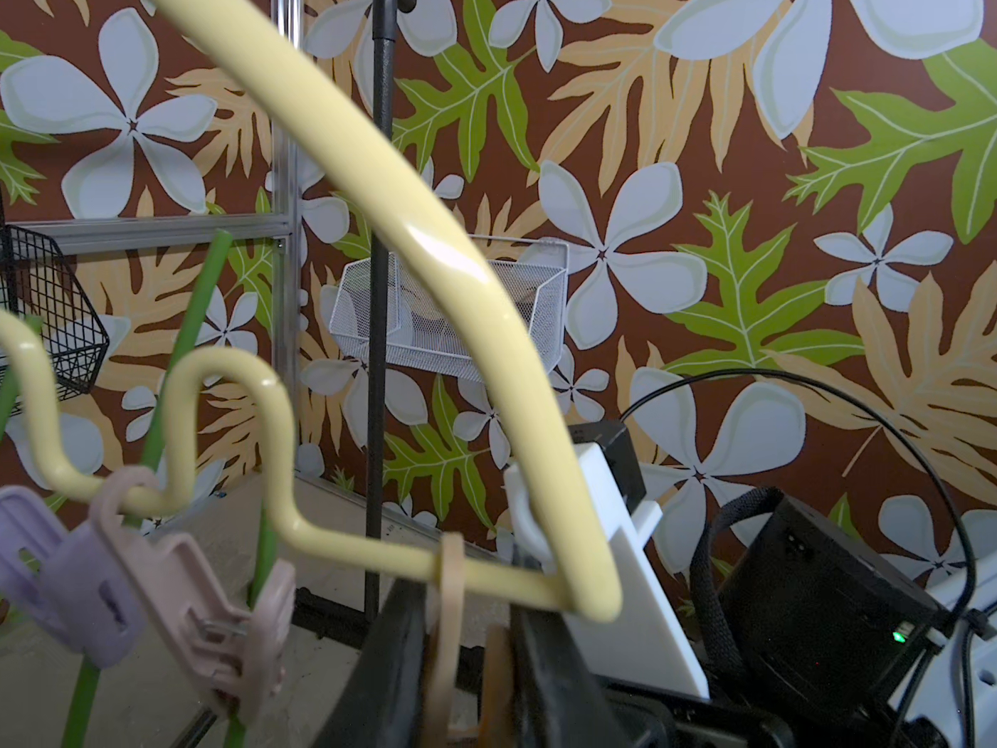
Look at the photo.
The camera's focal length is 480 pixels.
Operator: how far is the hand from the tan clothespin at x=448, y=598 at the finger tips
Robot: 0.9 in
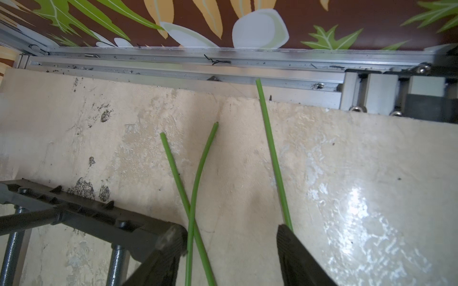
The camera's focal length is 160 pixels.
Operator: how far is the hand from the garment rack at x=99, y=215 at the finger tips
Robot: 6.3 in
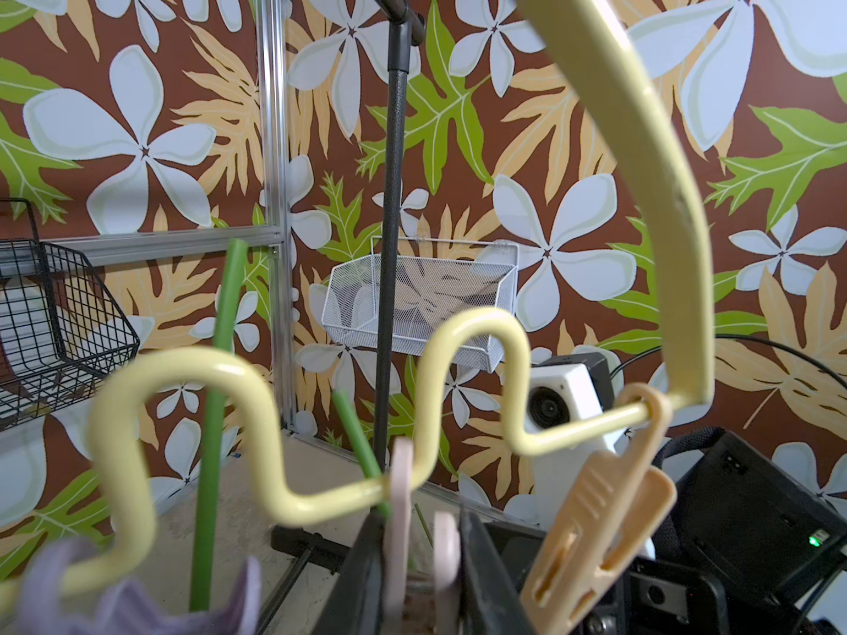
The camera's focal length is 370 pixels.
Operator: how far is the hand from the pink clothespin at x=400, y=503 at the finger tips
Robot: 0.9 in
